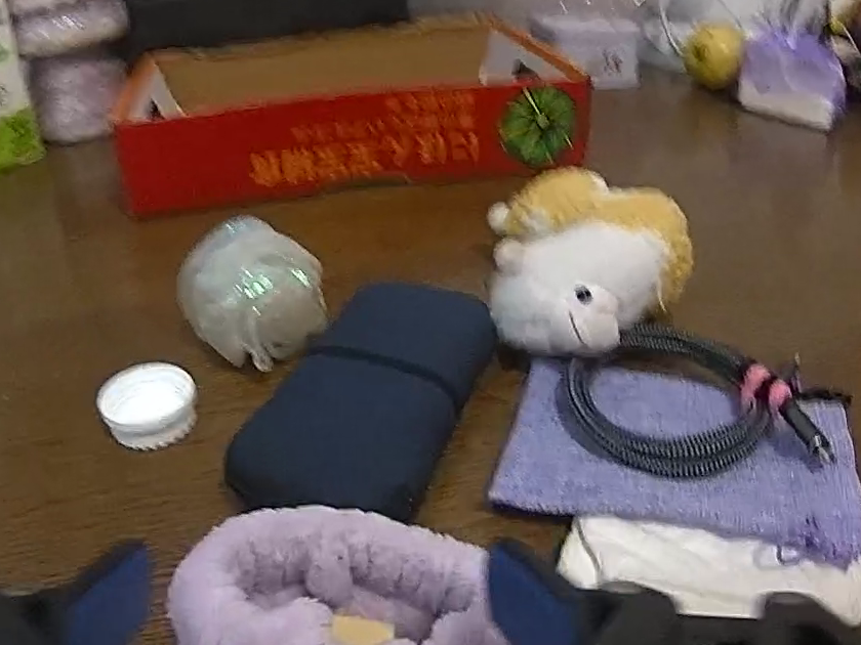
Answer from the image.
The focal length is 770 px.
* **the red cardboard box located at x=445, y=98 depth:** 48.8 centimeters
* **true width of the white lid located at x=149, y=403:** 4.3 centimeters
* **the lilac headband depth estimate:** 19.3 centimeters
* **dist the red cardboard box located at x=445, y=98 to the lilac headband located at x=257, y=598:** 39.3 centimeters
